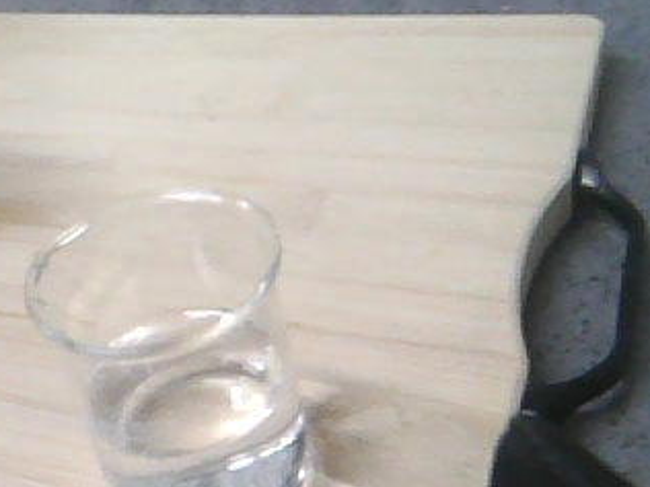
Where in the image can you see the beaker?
[179, 366]

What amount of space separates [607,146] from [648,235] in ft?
0.15

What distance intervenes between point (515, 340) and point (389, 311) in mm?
31

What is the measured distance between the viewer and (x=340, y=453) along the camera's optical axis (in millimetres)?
222

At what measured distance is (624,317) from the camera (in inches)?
9.97

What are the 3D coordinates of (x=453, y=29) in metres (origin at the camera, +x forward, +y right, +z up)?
(0.373, 0.046, 0.078)

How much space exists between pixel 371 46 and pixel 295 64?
1.13 inches

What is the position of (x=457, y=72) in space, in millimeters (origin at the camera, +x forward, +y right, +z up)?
(347, 44, 58)

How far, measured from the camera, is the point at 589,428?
24.4 centimetres

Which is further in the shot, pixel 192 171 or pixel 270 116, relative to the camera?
pixel 270 116

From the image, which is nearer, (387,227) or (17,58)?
(387,227)

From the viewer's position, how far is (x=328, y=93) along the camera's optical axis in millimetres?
349

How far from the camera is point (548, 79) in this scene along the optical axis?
13.24 inches

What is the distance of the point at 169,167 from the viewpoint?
32.4 centimetres

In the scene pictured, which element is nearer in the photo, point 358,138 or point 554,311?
point 554,311

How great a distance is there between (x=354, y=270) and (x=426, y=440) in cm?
6.2

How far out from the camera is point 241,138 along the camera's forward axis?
33.3cm

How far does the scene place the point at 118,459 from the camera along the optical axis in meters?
0.19
